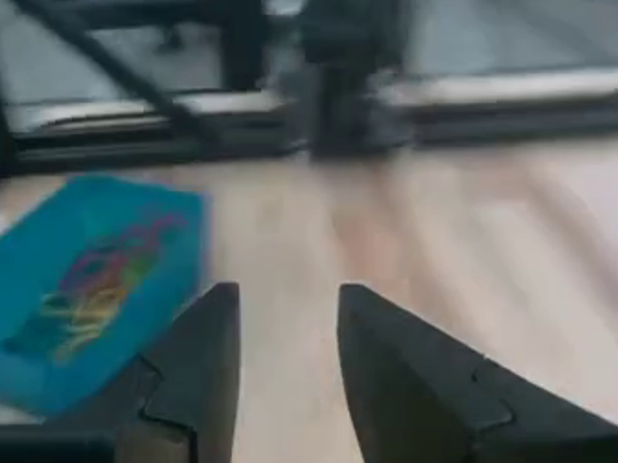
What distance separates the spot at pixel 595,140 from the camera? 26.0 inches
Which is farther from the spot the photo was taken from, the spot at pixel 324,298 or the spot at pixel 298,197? The spot at pixel 298,197
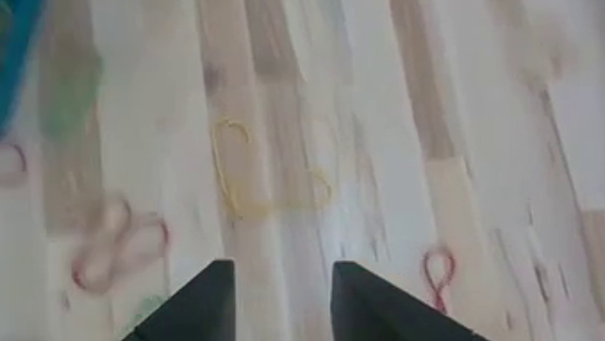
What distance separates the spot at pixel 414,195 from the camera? 19.4 inches
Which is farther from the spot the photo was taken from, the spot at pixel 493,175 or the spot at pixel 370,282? The spot at pixel 493,175
